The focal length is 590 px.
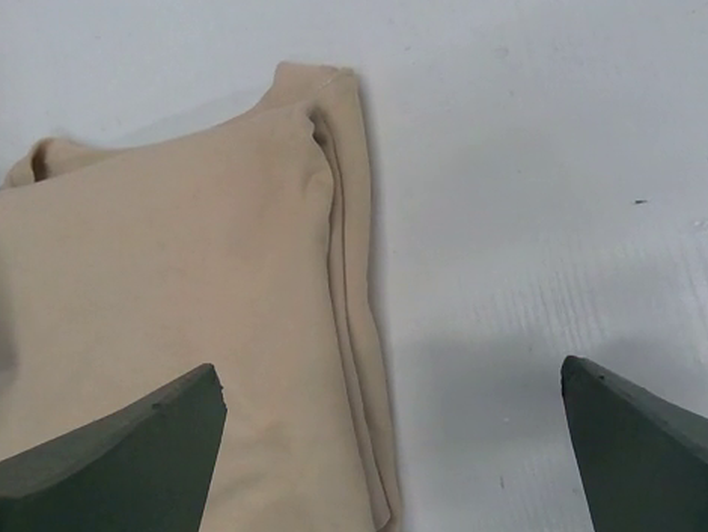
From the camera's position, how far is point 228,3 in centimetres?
32.8

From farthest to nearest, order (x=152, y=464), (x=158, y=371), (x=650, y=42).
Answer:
(x=158, y=371)
(x=650, y=42)
(x=152, y=464)

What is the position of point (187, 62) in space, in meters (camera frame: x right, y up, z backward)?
(-0.089, 0.109, -0.332)

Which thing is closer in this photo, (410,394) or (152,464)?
(152,464)

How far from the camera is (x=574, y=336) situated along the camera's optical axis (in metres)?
0.218

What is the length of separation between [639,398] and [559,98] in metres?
0.159

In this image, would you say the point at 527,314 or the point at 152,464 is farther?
the point at 527,314

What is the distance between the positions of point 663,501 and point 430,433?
15.5 centimetres

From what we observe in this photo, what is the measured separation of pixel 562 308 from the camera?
222 mm

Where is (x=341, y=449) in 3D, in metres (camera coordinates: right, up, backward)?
(-0.005, -0.078, -0.246)

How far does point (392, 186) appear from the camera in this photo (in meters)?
0.263

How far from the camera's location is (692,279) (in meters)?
0.202

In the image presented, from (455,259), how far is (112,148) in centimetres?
21.6

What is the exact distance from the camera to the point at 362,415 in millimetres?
247

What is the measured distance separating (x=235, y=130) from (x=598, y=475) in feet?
0.761

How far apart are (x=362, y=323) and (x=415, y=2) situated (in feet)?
0.485

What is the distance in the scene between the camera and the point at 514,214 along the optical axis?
0.235 m

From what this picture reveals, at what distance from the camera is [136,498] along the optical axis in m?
0.101

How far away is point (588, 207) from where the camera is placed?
0.223 m

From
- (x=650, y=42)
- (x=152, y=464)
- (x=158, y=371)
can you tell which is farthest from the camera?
(x=158, y=371)

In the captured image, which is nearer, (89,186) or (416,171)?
(416,171)

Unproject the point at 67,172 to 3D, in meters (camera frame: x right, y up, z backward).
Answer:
(-0.162, 0.052, -0.350)

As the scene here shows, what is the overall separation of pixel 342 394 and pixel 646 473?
0.542 ft
